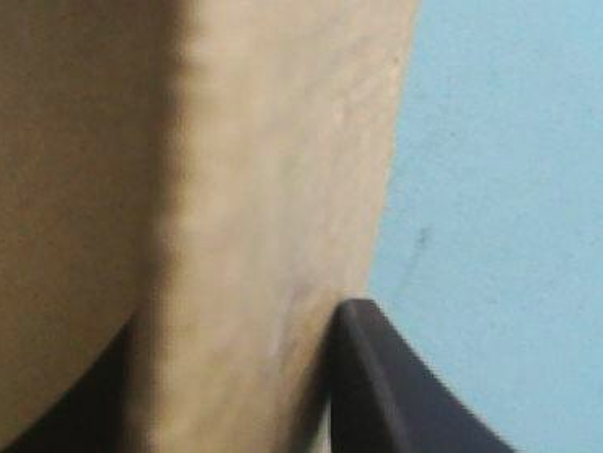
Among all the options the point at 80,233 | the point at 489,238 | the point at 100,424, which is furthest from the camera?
the point at 489,238

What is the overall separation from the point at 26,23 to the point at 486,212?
1.080 feet

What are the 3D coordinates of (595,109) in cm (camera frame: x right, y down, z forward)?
(16.2, -6.5, 45.5)

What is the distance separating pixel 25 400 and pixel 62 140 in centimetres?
5.5

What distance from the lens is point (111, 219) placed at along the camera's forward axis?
0.148 meters

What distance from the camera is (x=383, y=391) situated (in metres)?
0.094

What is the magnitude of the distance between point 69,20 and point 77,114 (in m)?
0.017

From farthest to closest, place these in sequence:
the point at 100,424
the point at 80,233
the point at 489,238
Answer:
the point at 489,238
the point at 80,233
the point at 100,424

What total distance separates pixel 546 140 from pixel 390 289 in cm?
12.2

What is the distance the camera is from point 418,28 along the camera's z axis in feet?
1.461

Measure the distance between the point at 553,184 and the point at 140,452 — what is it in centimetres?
39.4

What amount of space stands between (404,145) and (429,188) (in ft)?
0.085

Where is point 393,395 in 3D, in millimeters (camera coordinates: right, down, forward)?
(10, 19, 94)

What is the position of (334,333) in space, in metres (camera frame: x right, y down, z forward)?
(0.005, 0.015, 0.116)

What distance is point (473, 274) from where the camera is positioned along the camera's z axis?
0.426m

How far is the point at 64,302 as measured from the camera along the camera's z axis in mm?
155

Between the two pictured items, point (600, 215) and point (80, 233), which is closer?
point (80, 233)

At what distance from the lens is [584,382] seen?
42.6 centimetres

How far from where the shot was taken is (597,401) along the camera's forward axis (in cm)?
42.5

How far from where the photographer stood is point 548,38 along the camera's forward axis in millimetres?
458

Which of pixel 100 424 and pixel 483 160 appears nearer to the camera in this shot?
pixel 100 424

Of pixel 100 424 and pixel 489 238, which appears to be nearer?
pixel 100 424

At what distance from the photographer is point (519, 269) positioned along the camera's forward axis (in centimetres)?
43.1
